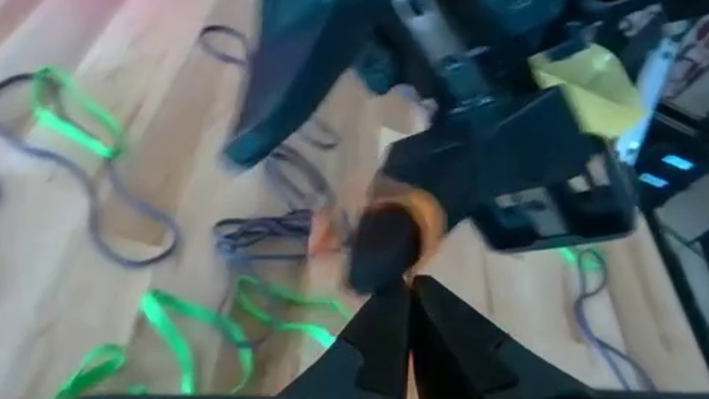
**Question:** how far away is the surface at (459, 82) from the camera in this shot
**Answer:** approx. 14.8cm

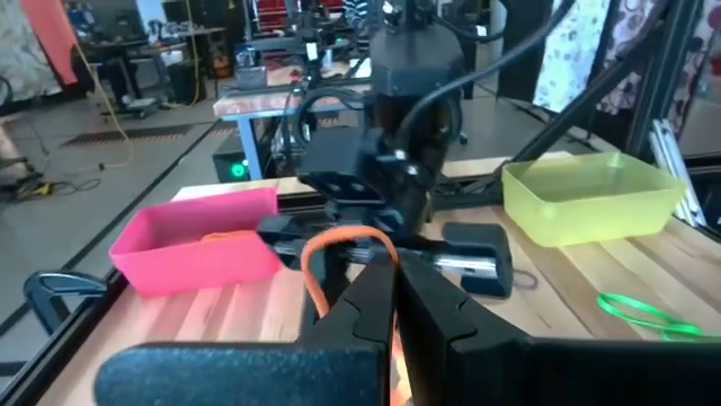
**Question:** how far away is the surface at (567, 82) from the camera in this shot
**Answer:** approx. 328.8cm

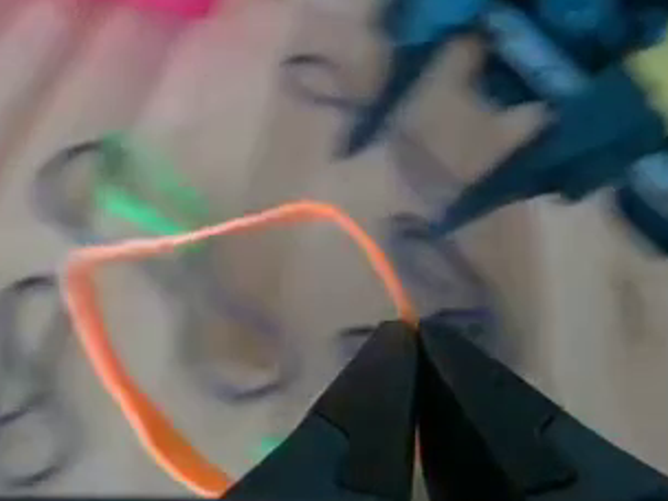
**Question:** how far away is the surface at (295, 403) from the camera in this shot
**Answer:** approx. 28.8cm

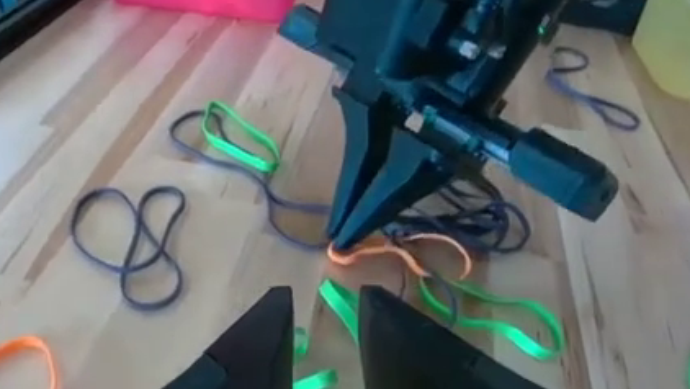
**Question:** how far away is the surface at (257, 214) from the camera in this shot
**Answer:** approx. 29.7cm

